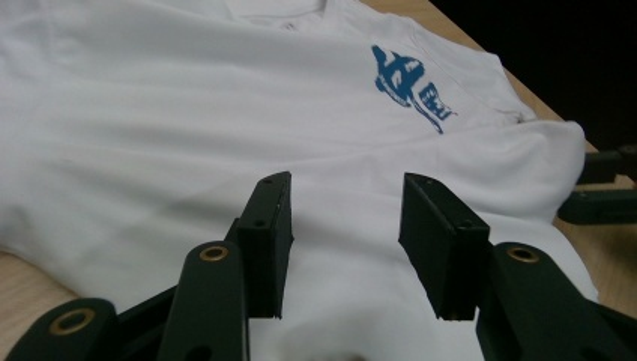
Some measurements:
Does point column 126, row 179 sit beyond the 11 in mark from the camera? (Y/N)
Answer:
N
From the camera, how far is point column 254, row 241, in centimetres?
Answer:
7 cm
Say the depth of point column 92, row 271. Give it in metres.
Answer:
0.10 m
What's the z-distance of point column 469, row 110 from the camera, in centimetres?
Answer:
27 cm
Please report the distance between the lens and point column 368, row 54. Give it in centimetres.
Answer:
25 cm
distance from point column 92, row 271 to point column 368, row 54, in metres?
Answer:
0.23 m
